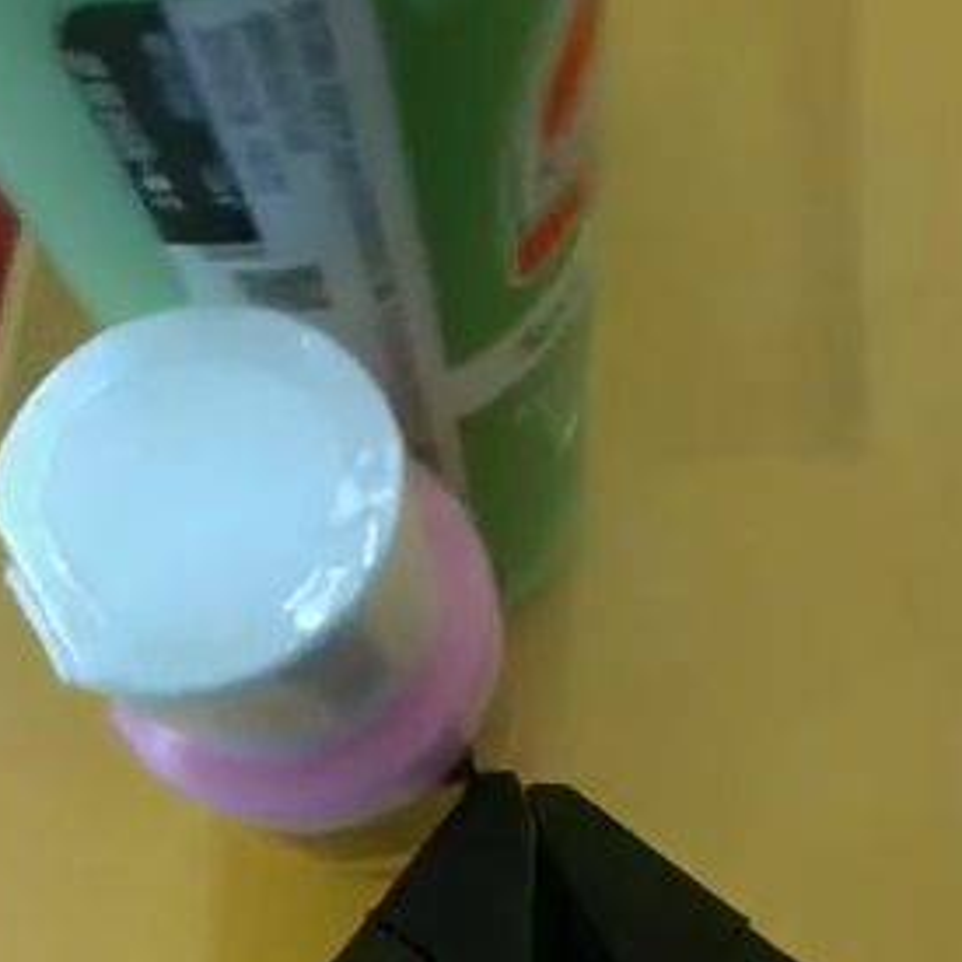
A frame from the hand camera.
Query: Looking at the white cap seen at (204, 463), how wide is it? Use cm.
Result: 2.8 centimeters
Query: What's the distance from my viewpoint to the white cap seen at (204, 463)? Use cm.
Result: 7.9 centimeters
